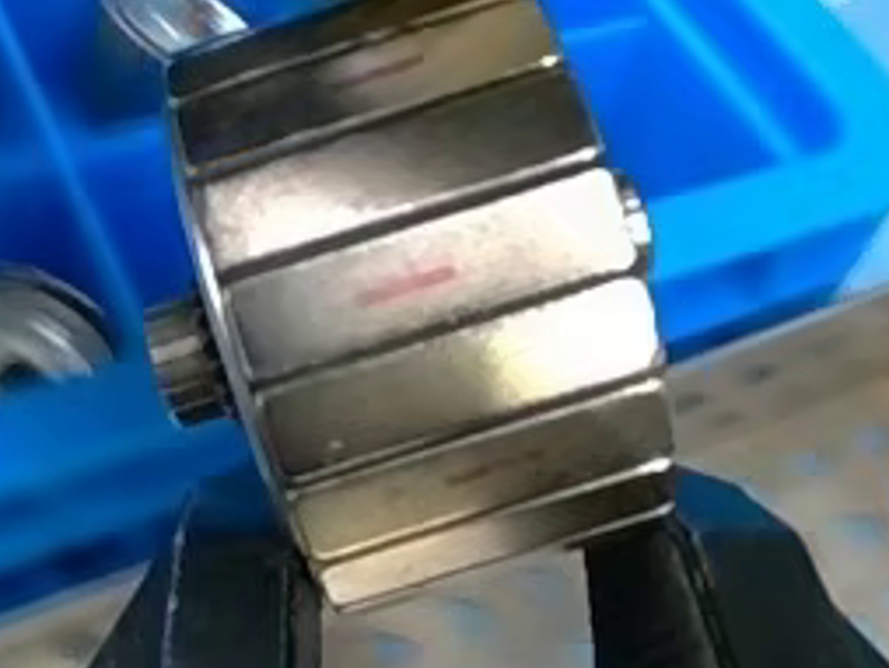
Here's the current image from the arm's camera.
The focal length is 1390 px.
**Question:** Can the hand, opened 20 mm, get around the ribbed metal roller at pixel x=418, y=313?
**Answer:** no

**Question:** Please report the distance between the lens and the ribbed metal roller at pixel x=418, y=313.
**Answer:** about 7.8 cm

